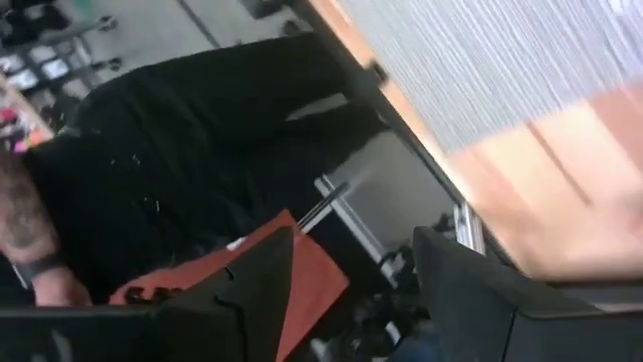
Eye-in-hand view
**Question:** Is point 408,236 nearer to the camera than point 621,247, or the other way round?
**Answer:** point 621,247

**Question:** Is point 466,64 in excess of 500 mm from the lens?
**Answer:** nope

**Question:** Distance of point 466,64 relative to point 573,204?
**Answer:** approx. 157 mm

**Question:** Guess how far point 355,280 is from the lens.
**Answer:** approx. 1914 mm

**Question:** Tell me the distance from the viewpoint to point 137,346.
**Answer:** approx. 36 mm

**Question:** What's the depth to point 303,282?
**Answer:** approx. 1759 mm

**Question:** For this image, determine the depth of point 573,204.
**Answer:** approx. 288 mm

